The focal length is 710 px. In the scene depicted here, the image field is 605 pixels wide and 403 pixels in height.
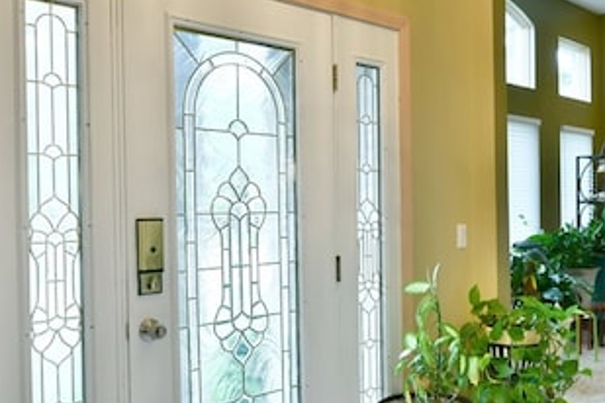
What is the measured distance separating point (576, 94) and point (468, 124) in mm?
4032

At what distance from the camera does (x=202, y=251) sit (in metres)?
2.45

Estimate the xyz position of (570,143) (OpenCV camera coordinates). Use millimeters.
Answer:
(2653, -576, 6708)

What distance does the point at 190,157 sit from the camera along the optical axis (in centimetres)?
243

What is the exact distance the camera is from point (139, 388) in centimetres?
227

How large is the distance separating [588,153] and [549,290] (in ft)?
6.98

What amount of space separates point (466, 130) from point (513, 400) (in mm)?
1288

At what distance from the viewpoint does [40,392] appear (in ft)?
6.90

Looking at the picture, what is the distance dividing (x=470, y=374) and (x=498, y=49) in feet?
5.47

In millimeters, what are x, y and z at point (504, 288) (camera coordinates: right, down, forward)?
(1020, 441, 3467)

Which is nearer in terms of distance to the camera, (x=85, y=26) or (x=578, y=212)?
(x=85, y=26)

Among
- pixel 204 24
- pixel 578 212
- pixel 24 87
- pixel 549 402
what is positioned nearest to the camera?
pixel 24 87

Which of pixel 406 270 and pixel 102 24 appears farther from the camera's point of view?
pixel 406 270

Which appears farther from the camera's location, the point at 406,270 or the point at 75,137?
the point at 406,270

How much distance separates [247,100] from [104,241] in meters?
0.71

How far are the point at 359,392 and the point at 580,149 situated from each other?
16.0 feet

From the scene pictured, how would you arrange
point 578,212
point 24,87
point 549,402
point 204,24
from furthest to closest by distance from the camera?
point 578,212, point 549,402, point 204,24, point 24,87

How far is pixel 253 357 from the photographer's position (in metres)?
2.56

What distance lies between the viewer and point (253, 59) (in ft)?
8.48

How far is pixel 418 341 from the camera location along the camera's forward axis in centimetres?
279

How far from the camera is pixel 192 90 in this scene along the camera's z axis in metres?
2.44

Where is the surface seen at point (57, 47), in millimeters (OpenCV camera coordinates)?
(-678, -435, 2162)

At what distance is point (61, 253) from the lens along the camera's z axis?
2147mm
